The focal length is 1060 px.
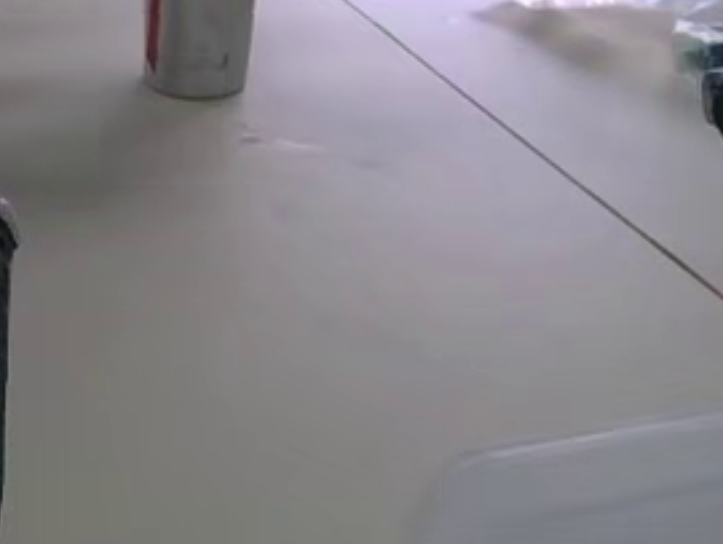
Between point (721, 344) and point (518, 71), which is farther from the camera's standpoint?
point (518, 71)

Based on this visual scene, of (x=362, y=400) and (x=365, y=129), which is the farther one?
(x=365, y=129)

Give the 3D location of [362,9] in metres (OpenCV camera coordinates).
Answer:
(0.001, -0.164, 0.650)

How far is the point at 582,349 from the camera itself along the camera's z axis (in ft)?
1.186

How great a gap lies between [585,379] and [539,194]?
135 mm

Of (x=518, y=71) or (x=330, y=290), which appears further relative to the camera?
(x=518, y=71)

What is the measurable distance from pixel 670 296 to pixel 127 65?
0.284m

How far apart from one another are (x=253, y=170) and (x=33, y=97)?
4.54 inches

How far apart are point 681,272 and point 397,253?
110 mm

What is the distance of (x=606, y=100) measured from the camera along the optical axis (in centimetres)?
55.8

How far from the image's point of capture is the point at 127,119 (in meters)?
0.466

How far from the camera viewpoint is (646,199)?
0.468 m

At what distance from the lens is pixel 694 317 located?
0.391 m

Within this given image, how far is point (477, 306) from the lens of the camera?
375mm

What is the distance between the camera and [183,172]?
428mm

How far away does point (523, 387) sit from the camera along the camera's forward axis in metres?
0.336

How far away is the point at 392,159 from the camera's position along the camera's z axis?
1.553 ft

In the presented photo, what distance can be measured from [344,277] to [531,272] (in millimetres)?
73

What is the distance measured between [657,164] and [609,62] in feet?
0.411

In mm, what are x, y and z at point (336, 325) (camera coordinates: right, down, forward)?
(-9, 17, 350)

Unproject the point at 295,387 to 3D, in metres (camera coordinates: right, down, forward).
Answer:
(-0.020, 0.033, 0.316)
